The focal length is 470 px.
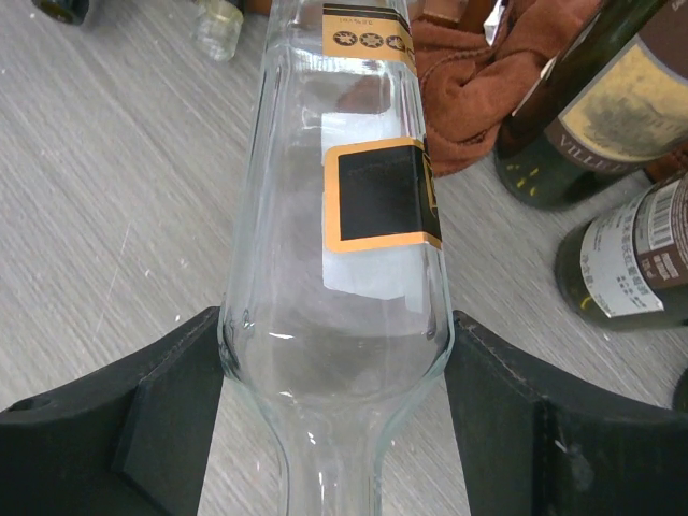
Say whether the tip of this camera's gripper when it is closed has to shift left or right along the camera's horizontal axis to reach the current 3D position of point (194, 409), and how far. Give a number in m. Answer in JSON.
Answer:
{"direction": "left", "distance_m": 0.033}

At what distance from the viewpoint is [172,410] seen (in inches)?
3.89

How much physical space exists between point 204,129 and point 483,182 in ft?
0.619

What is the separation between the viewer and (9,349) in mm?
274

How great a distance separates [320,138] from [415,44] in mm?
175

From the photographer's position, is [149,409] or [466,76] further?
[466,76]

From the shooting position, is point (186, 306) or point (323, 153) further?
point (186, 306)

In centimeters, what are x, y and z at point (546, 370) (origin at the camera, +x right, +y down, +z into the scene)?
(4.1, 2.3, 9.4)

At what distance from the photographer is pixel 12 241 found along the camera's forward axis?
288 mm

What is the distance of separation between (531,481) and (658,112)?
0.169 meters

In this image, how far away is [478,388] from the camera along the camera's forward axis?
10.8cm

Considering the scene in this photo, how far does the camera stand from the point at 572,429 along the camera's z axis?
0.065m

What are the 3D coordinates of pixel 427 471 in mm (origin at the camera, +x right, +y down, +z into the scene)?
(49, 125, 270)

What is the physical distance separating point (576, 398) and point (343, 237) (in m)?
0.074

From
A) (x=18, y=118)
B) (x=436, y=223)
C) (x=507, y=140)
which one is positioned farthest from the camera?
(x=18, y=118)

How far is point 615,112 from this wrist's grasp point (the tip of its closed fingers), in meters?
0.152

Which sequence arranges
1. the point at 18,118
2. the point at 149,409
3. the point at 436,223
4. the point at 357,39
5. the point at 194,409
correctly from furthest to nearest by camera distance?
the point at 18,118 → the point at 357,39 → the point at 436,223 → the point at 194,409 → the point at 149,409

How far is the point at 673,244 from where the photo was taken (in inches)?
7.60

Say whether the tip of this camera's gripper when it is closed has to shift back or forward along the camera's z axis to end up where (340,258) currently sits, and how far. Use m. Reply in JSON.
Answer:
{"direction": "back", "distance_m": 0.019}

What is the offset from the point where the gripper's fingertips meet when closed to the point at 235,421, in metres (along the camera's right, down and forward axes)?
(-0.060, 0.077, 0.122)

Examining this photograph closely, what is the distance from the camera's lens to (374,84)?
0.169 metres

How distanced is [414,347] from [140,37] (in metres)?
0.310

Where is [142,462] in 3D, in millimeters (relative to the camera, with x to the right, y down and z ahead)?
(-37, 37, 84)

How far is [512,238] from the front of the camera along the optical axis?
303 mm

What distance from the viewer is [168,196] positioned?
29.9cm

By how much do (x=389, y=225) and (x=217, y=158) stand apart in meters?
0.203

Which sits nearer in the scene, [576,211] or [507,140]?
[507,140]
